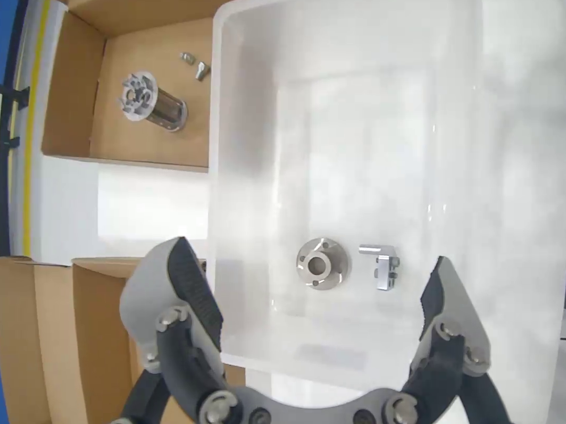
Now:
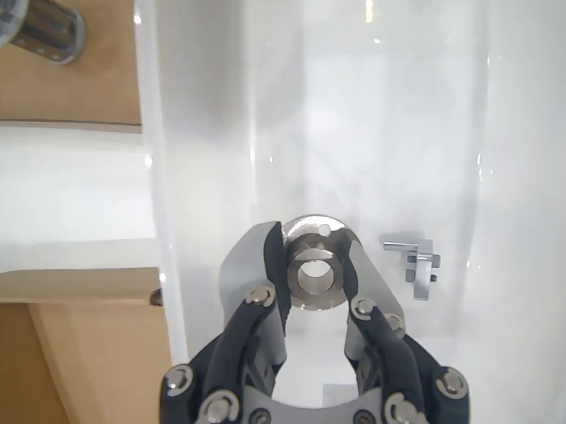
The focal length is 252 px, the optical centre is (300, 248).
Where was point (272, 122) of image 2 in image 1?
[289, 166]
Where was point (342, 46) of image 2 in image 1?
[334, 119]
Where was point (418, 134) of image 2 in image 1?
[385, 172]
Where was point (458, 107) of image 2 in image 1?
[414, 153]
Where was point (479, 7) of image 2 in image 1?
[431, 83]
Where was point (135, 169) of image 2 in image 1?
[205, 193]
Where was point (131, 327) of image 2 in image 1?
hidden
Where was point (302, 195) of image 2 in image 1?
[305, 213]
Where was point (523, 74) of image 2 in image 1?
[467, 126]
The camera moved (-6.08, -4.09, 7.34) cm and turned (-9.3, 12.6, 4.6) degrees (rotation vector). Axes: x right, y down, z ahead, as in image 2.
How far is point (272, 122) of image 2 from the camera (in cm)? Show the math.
Match in image 1: (289, 166)
Lens distortion: small
Without the rotation = (289, 166) rotated by (9.3, -12.6, -4.6) degrees = (220, 117)
Parallax in x = 220 - 272 = -52 px
Pixels from centre = 220 - 300 = -80 px
Depth = (focal length * move right - pixels from centre * move ahead) / parallax = (252 * (-6.08) - (-80) * 7.34) / (-52) = (-1532.16 - (-587.2)) / (-52) = -944.96 / (-52) = 18.2 cm
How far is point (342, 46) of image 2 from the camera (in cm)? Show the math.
Match in image 1: (334, 119)
Lens distortion: too large to triangulate
Depth by eye: about 16.6 cm
